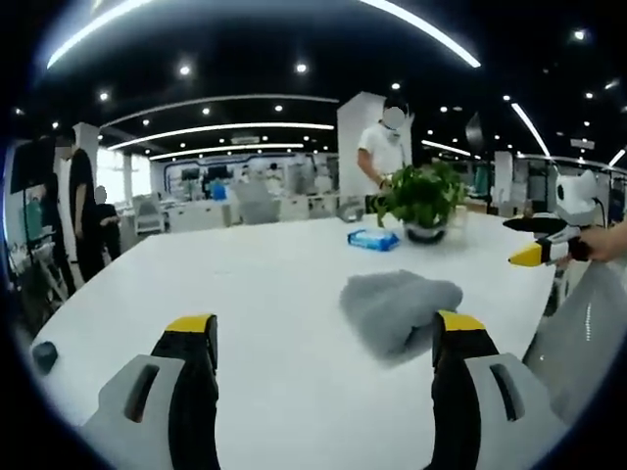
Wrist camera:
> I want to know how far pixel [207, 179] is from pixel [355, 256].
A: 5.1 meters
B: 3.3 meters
A
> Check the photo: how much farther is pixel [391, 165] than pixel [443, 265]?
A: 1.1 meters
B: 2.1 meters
A
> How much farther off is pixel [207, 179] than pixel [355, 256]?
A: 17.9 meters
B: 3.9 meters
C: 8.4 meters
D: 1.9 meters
B
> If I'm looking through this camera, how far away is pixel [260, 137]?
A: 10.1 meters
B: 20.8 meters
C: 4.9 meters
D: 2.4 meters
C
